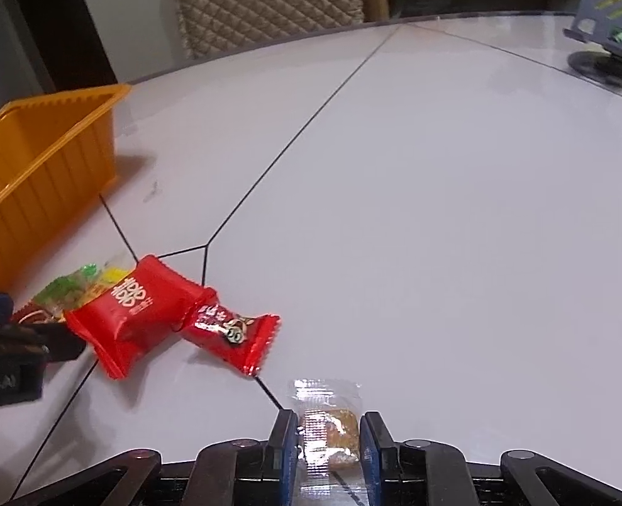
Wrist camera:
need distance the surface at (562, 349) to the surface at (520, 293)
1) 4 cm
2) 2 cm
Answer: 1)
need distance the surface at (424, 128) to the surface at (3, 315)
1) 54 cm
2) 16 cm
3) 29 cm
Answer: 3)
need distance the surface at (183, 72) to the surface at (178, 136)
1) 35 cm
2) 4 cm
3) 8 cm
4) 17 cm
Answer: 4)
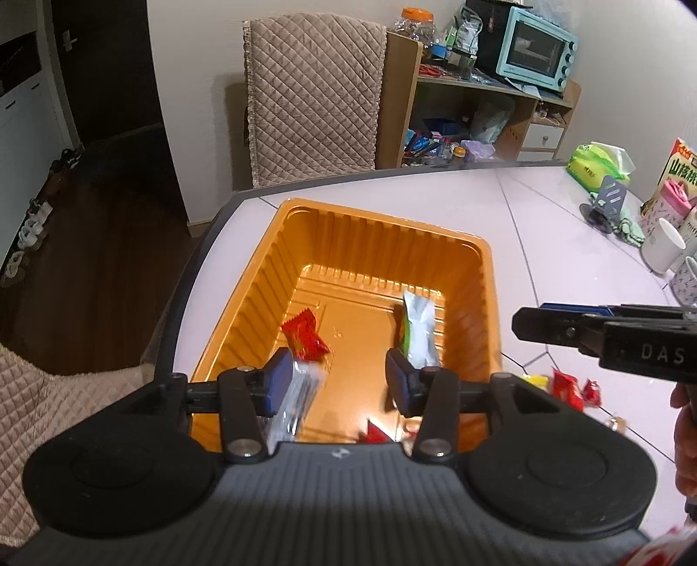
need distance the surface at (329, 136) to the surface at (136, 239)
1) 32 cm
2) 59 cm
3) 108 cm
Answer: 3)
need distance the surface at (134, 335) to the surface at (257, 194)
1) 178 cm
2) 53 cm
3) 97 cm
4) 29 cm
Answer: 3)
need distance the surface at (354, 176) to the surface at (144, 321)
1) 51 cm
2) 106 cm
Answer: 2)
